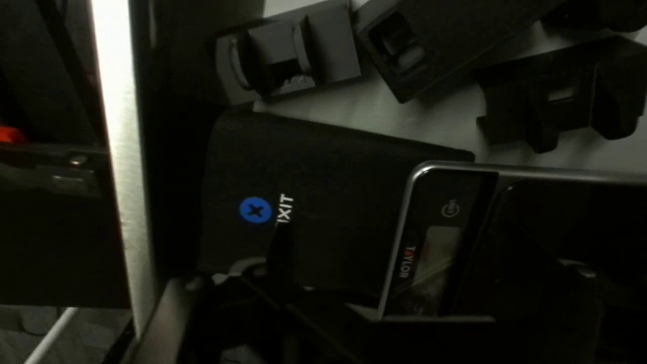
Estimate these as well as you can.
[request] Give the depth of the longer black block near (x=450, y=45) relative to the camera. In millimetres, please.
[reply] Approximately 163 millimetres.
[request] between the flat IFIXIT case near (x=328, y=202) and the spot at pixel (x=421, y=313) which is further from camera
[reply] The spot at pixel (x=421, y=313) is further.
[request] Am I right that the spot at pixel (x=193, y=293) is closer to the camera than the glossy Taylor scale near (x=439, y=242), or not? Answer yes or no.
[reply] Yes
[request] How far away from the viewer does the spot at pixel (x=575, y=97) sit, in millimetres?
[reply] About 190 millimetres from the camera.
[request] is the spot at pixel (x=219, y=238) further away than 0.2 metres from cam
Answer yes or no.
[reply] Yes
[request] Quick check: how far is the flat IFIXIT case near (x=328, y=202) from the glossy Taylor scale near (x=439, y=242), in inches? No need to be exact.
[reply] My estimate is 3 inches.
